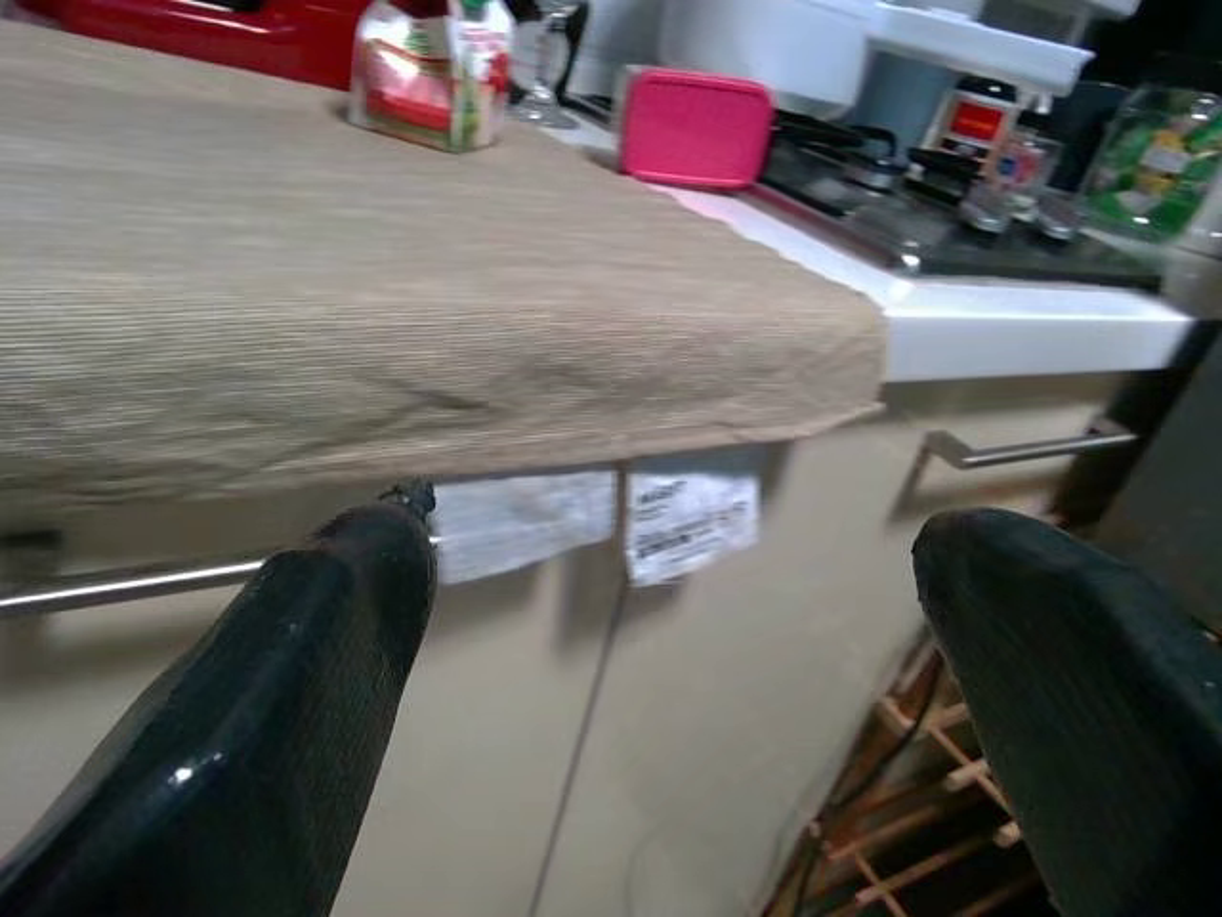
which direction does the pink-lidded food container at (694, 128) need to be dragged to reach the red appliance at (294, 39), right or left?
left

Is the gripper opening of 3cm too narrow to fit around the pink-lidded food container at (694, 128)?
yes

